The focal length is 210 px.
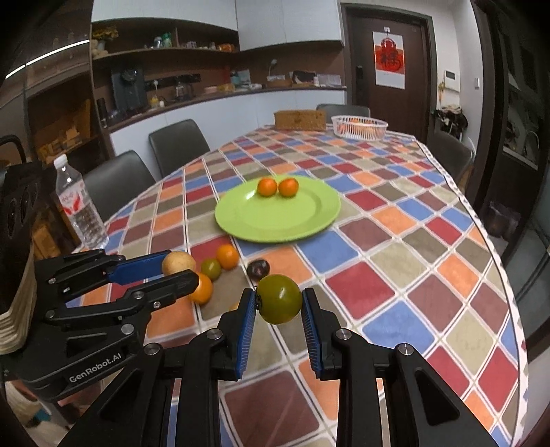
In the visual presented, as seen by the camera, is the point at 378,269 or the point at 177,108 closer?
the point at 378,269

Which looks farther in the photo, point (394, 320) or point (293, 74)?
point (293, 74)

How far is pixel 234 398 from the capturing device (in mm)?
150

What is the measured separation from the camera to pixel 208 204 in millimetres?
426

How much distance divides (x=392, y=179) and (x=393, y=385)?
51.1 centimetres

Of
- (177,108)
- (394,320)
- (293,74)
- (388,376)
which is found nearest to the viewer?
(388,376)

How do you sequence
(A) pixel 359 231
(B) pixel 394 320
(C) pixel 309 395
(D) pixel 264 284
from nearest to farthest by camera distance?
(D) pixel 264 284 < (C) pixel 309 395 < (B) pixel 394 320 < (A) pixel 359 231

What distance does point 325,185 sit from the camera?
0.41 meters

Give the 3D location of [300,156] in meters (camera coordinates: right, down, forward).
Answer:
(0.068, -0.245, 0.613)

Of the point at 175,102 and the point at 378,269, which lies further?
the point at 175,102

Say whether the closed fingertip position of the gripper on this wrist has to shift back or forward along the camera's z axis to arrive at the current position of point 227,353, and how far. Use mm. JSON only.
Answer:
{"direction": "back", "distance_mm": 57}

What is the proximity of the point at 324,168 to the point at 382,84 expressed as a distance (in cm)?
209.3

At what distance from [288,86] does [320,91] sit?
36.2 centimetres

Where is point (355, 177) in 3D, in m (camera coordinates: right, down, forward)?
(0.184, -0.143, 0.473)

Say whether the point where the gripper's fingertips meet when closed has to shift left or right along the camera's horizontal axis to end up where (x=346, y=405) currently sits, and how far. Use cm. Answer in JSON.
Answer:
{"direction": "right", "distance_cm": 1.9}

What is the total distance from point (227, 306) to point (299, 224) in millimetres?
171

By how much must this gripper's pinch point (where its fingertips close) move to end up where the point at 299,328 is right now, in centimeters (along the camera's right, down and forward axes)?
(2.0, 5.8, 7.6)

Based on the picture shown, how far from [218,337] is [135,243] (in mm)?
372

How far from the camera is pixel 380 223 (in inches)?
12.99

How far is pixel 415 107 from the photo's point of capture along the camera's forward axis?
1.64 meters

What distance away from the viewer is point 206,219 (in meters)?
0.38

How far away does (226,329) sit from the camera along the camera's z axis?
0.274 feet

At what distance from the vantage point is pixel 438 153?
0.59 metres

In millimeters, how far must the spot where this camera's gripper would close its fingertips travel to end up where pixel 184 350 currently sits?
71

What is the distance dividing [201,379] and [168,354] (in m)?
0.02

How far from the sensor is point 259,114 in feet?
6.34

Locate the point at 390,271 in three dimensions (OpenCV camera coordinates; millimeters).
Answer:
(147, 46, 250)
